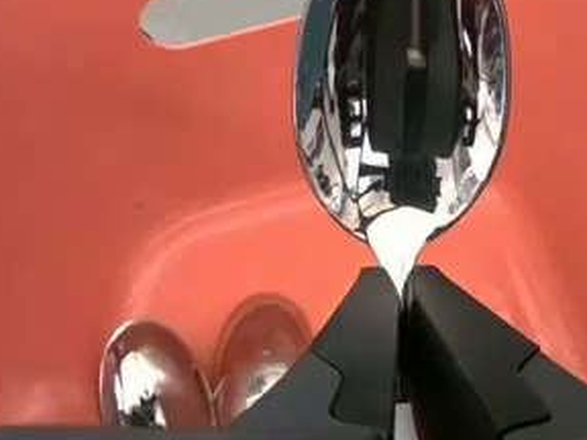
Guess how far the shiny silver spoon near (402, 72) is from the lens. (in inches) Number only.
4.1

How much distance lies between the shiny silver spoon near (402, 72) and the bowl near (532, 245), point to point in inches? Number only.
5.5

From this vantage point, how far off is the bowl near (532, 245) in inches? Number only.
8.9

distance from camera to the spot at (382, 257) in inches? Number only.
4.1

